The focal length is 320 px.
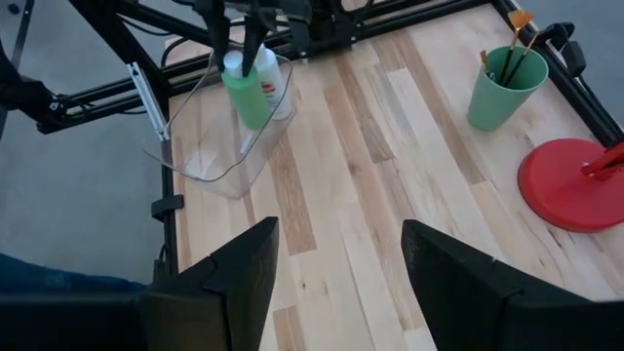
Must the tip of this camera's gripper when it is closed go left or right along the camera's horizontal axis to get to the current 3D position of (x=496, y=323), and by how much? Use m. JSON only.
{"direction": "right", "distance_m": 0.024}

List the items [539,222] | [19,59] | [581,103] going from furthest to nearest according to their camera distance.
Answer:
[19,59] > [581,103] > [539,222]

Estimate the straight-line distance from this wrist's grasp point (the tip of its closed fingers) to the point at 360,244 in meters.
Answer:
0.406

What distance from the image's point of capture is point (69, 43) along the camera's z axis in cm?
231.6

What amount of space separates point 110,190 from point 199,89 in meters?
1.313

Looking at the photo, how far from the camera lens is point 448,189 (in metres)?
0.517

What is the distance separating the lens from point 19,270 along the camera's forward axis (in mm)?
764

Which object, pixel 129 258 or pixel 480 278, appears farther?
pixel 129 258

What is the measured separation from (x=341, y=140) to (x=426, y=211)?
0.192m

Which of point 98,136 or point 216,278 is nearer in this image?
point 216,278

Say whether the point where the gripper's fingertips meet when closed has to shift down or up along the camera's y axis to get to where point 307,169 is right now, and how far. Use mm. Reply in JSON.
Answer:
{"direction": "up", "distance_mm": 32}

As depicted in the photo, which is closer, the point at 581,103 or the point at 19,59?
the point at 581,103

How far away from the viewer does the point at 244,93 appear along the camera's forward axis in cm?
47.3

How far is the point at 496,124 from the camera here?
52.9 cm

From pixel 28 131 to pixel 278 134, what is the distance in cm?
217.1

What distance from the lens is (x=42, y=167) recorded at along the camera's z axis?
1808mm

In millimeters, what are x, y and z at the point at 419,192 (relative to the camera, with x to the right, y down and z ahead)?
(176, 26, 522)

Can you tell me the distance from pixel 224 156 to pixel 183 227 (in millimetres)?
149

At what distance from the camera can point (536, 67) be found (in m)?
0.457

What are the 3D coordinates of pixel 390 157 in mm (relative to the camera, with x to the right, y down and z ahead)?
(136, -34, 556)

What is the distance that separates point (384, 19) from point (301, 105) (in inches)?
10.51

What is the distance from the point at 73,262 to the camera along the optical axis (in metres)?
1.525

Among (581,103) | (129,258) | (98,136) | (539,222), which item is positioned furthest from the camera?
(98,136)

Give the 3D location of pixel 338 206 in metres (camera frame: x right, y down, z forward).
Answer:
(0.043, 0.049, 0.532)

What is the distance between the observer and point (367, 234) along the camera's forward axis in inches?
19.91

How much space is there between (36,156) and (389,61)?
2156 millimetres

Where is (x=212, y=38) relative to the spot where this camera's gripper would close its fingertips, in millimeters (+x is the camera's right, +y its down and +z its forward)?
(-138, -193, 288)
